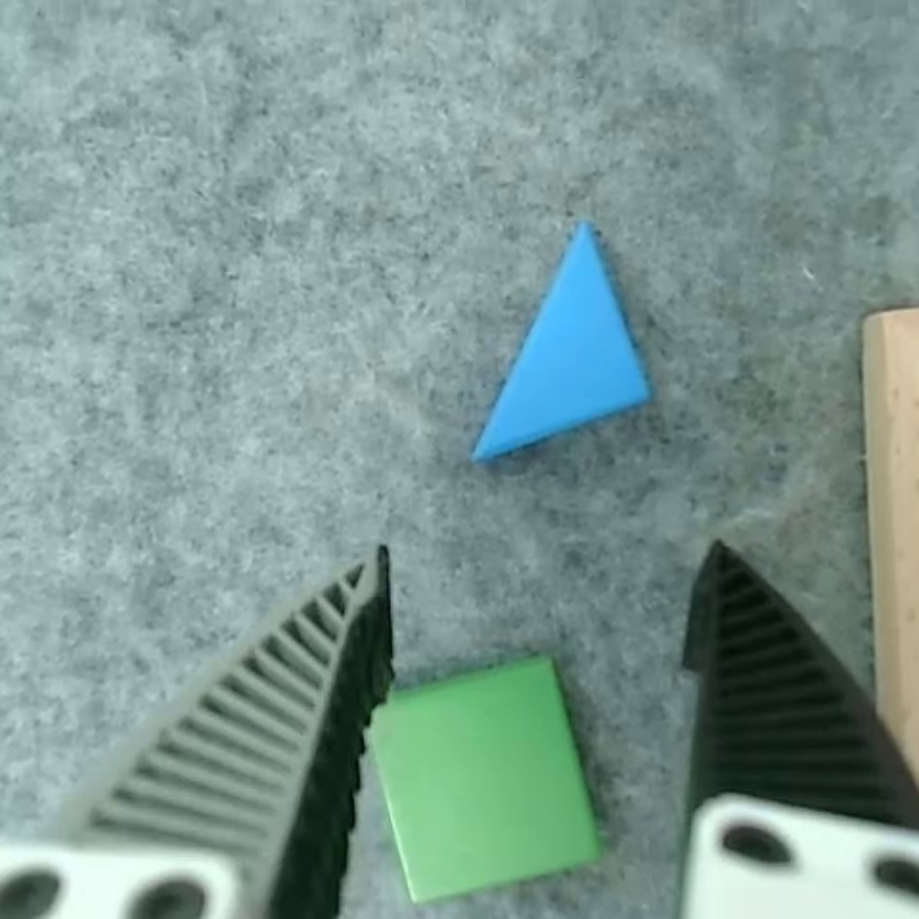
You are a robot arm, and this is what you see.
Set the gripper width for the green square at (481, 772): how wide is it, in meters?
0.034 meters
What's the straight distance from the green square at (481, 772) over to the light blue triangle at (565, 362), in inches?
2.9 inches
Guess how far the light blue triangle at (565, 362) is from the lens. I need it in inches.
6.0 inches
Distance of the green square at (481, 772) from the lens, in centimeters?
15.3 centimeters
